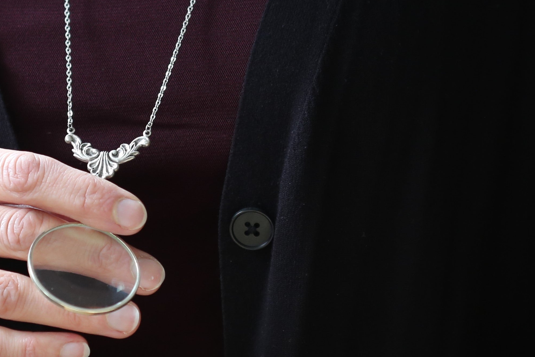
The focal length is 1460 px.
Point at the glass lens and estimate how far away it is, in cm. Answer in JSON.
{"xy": [84, 268], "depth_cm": 59.5}
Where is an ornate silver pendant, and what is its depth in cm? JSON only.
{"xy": [105, 158], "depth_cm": 66.2}
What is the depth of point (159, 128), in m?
0.684
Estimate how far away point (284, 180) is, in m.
0.642
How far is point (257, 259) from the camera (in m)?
0.656
